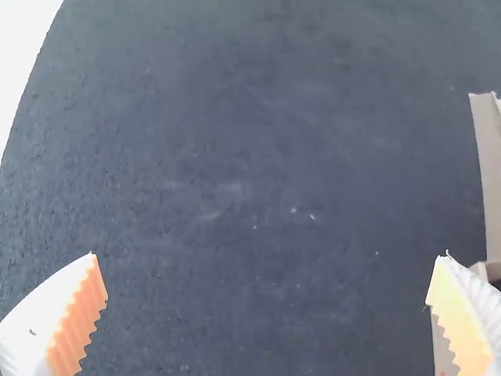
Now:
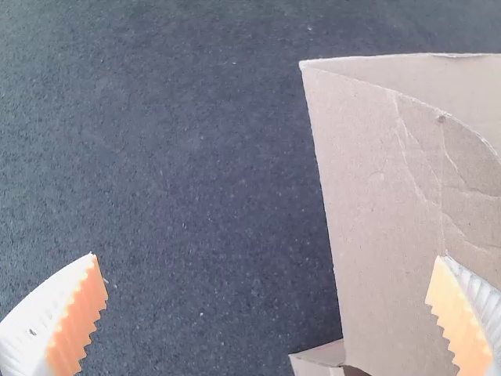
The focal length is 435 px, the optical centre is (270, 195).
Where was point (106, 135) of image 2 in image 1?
[321, 123]
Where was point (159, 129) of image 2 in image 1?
[358, 129]
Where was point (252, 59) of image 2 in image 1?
[417, 100]
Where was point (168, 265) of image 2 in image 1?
[358, 216]
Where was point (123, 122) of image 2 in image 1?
[333, 118]
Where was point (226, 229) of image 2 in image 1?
[398, 201]
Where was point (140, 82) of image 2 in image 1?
[344, 95]
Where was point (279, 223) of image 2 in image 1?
[430, 205]
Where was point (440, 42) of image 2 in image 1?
out of view
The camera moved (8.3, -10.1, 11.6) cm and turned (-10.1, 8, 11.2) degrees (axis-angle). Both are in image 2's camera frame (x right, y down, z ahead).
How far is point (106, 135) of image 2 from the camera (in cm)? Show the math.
In image 1: (321, 123)
Lens distortion: too large to triangulate
Depth ≈ 27.4 cm
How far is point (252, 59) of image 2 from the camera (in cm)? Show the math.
In image 1: (417, 100)
Lens distortion: too large to triangulate
Depth ≈ 31.3 cm
